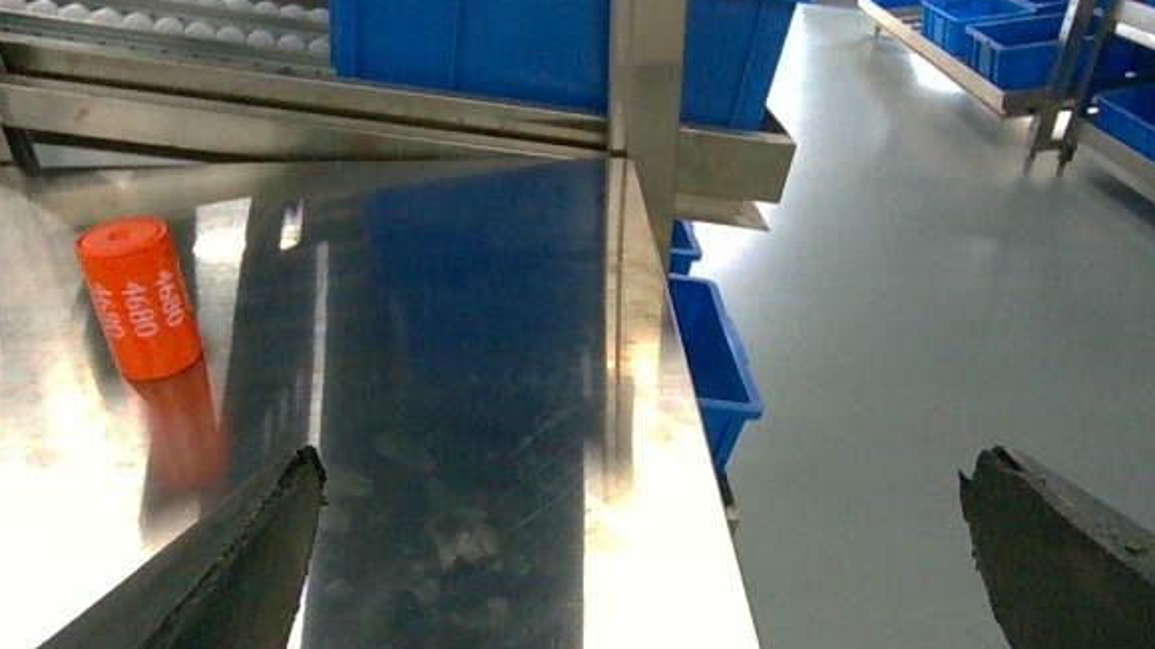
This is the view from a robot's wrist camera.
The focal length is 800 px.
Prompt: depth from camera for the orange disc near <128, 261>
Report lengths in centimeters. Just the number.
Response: 42

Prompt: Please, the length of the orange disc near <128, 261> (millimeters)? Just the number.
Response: 92

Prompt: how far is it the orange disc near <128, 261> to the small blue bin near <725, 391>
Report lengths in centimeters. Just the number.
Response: 90

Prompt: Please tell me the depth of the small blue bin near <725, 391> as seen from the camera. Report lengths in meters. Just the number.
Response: 1.18

